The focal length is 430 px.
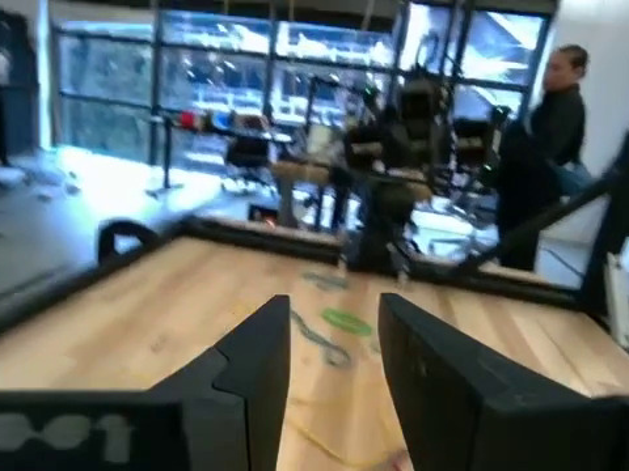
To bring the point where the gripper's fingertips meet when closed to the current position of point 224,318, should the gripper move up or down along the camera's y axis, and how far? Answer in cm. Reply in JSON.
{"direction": "down", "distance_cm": 8.3}

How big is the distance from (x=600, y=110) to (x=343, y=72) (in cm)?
211.7

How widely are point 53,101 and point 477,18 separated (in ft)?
14.311

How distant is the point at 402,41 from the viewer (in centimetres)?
367.7

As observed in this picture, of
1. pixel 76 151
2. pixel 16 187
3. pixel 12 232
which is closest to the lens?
pixel 12 232

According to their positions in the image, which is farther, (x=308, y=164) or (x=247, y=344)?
(x=308, y=164)

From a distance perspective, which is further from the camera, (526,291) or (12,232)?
(12,232)

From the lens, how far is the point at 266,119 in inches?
152.04

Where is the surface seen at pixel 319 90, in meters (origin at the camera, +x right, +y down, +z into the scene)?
(0.035, -1.228, 3.613)

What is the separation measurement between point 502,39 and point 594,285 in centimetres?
359.9

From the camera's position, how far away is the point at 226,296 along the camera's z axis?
581 mm

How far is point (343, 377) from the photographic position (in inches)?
17.33

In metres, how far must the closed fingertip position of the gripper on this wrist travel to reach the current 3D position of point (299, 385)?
0.333

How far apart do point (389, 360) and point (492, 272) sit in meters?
0.785

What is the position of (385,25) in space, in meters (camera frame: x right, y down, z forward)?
(0.616, -1.825, 3.706)

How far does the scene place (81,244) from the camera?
119.16 inches

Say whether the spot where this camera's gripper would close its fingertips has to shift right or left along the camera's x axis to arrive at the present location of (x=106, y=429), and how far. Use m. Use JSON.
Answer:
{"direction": "left", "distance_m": 0.024}

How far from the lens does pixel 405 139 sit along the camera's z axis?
56.8 cm

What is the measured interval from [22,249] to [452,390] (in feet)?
10.995

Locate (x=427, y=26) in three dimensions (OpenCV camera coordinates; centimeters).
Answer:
(95.7, -177.0, 362.5)

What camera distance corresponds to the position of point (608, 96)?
11.258 feet

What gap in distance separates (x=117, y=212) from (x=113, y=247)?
11.475 feet

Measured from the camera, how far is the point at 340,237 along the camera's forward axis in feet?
2.982

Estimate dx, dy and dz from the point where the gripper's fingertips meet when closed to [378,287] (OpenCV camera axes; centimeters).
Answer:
(9.8, 6.5, 59.5)

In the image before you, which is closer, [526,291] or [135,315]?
[135,315]

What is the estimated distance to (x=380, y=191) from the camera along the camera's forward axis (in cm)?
70.3

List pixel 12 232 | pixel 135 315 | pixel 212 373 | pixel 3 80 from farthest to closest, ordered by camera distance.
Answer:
pixel 3 80, pixel 12 232, pixel 135 315, pixel 212 373
